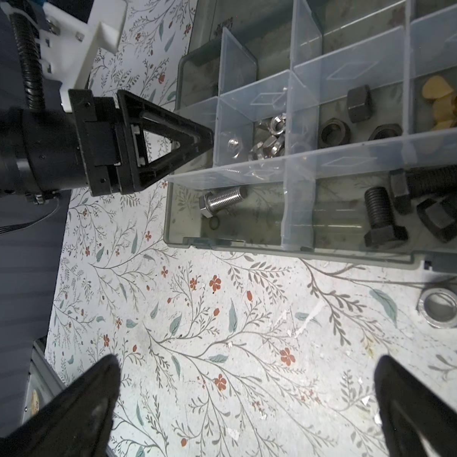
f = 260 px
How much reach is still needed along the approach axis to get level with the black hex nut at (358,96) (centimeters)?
The black hex nut at (358,96) is 14.7 cm ahead.
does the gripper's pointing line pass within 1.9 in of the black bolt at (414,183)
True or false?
False
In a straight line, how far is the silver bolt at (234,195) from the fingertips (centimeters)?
Something like 18.6 cm.
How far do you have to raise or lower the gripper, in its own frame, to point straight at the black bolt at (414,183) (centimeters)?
The up/down offset of the black bolt at (414,183) from the tool axis, in the tool frame, is 3.4 cm up.
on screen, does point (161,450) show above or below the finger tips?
In the image, point (161,450) is below the finger tips.
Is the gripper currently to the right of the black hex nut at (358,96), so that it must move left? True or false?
False
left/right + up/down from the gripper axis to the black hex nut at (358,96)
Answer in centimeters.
To line the gripper up with the black hex nut at (358,96) in its own frame, it should move 8.5 cm to the right and 8.1 cm up.
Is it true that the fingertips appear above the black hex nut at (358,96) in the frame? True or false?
False.
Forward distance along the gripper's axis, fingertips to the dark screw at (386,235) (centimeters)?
8.5 cm along the approach axis.
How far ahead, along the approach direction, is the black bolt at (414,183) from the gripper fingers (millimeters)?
97 mm from the fingertips.
